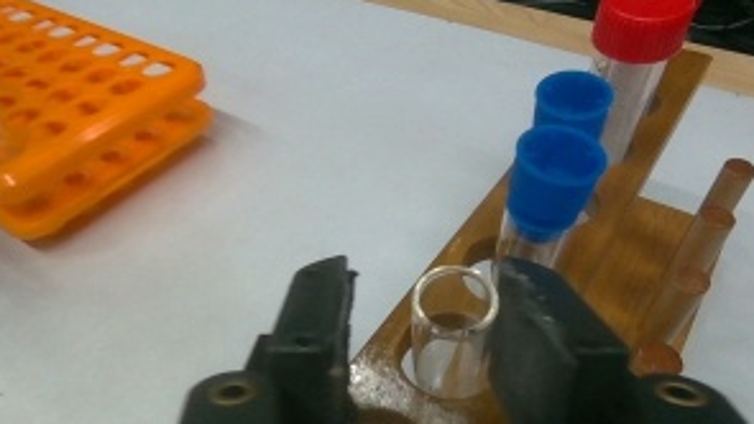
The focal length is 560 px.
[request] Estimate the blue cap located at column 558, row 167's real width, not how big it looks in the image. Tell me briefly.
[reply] I'd say 14 mm.
